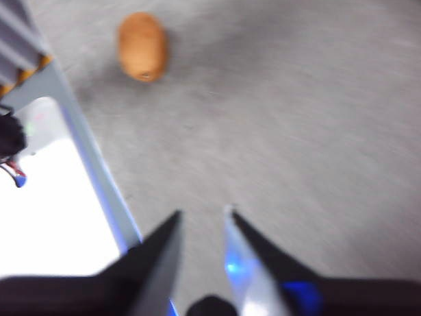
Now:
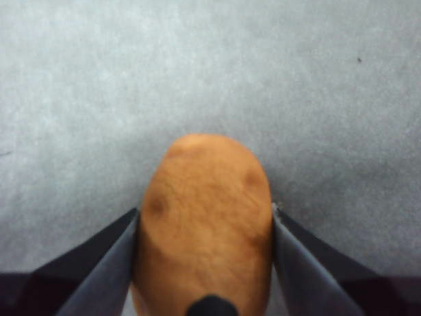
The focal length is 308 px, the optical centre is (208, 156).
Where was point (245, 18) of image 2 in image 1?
out of view
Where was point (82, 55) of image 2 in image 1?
[87, 19]
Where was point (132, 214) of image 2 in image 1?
on the gripper
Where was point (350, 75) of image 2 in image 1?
out of view
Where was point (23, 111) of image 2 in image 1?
[70, 50]
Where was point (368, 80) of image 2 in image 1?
out of view
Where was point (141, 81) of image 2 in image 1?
[116, 20]
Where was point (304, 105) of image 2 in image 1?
[187, 4]
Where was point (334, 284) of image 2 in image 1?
on the gripper
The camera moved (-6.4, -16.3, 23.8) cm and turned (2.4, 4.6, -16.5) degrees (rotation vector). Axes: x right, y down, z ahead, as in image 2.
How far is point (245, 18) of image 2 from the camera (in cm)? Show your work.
In image 1: out of view, so can't triangulate
Depth by eye ≈ 23.0 cm
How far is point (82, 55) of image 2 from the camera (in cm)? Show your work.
In image 1: (87, 19)
Lens distortion: small
With the camera's turn undone = (87, 19) rotated by (-2.4, -4.6, 16.5) degrees = (104, -2)
Disparity in y = -2 - 55 = -57 px
Pixels from centre = -2 - 156 = -158 px
Depth = (focal length · move down - pixels from centre · move ahead) / disparity = (308 · (-16.3) - (-158) · 23.8) / (-57) = (-5020.4 - (-3760.4)) / (-57) = -1260 / (-57) = 22.1 cm
